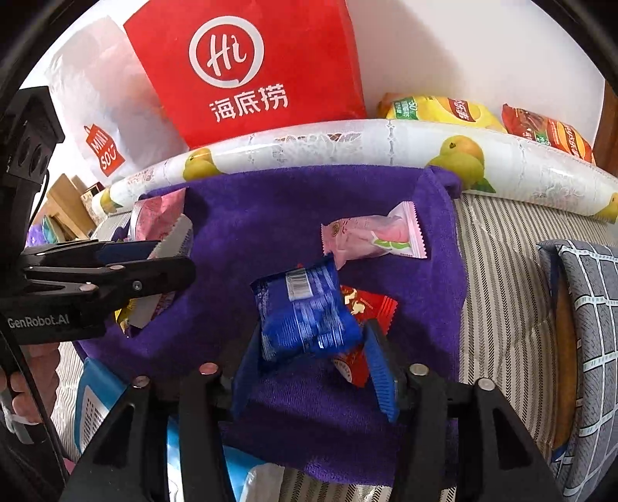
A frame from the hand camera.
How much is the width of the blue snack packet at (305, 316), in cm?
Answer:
4.3
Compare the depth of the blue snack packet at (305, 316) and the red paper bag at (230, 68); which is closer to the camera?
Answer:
blue snack packet
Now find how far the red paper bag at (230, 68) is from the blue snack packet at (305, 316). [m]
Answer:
0.234
